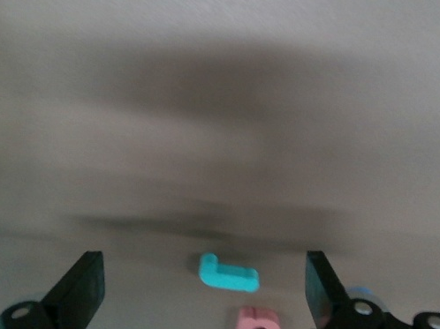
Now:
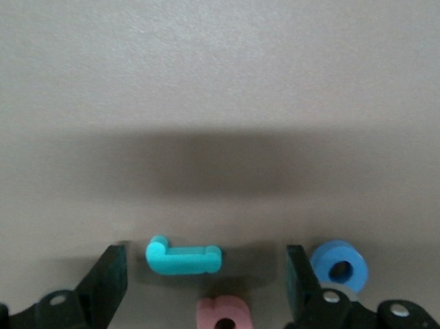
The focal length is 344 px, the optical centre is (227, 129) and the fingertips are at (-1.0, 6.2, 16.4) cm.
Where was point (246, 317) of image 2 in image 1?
[278, 328]
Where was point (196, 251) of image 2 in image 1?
[239, 271]
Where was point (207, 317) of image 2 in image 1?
[246, 325]
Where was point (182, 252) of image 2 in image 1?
[229, 271]
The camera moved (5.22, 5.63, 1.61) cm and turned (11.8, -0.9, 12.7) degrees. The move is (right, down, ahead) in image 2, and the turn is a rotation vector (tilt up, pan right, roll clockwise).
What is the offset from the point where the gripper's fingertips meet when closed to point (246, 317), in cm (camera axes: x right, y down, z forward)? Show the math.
In image 1: (278, 328)
Lens distortion: small
Without the rotation = (278, 328) rotated by (-11.8, 0.9, -12.7) degrees = (350, 417)
Parallax in x = 350 - 246 = 104 px
Pixels from centre = 350 - 227 = 123 px
Depth = (focal length * move right - pixels from centre * move ahead) / parallax = (344 * 5.22 - 123 * 1.61) / 104 = (1795.68 - 198.03) / 104 = 1597.65 / 104 = 15.4 cm
Right of the camera: about 0.9 cm
Down from the camera: about 8.6 cm
Offset = (right, down, depth) - fingertips = (0.9, 8.6, 15.4) - (-1.0, 6.2, 16.4) = (1.9, 2.4, -1.0) cm
Is that point where the fingertips would close? no
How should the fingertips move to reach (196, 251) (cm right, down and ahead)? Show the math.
In image 1: (239, 271)
Lens distortion: small
Without the rotation = (239, 271) rotated by (-11.8, 0.9, -12.7) degrees = (289, 355)
Parallax in y = 355 - 251 = 104 px
Pixels from centre = 355 - 129 = 226 px
Depth = (focal length * move down - pixels from centre * move ahead) / parallax = (344 * 5.63 - 226 * 1.61) / 104 = (1936.72 - 363.86) / 104 = 1572.86 / 104 = 15.1 cm
Right of the camera = (x - centre x) * depth / focal length = (196 - 227) * 15.1 / 344 = -1.4 cm
Down from the camera = (y - centre y) * depth / focal length = (251 - 129) * 15.1 / 344 = 5.4 cm
Offset = (right, down, depth) - fingertips = (-1.4, 5.4, 15.1) - (-1.0, 6.2, 16.4) = (-0.4, -0.8, -1.3) cm
Is that point where the fingertips would close? yes
